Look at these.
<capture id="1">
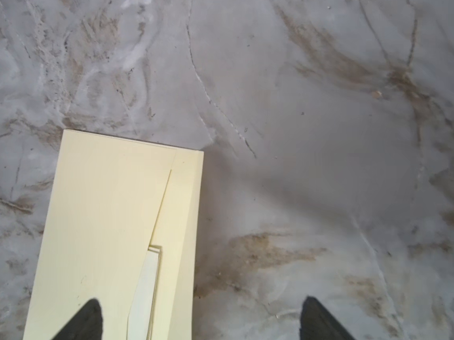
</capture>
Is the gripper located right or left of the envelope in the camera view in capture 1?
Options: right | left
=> right
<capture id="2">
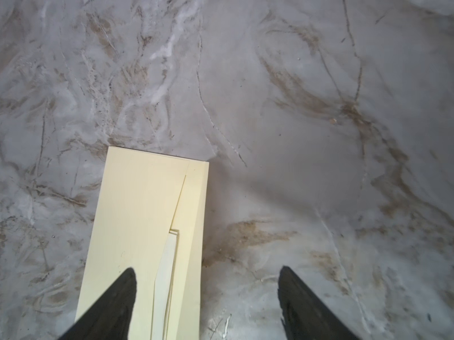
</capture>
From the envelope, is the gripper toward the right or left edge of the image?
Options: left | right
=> right
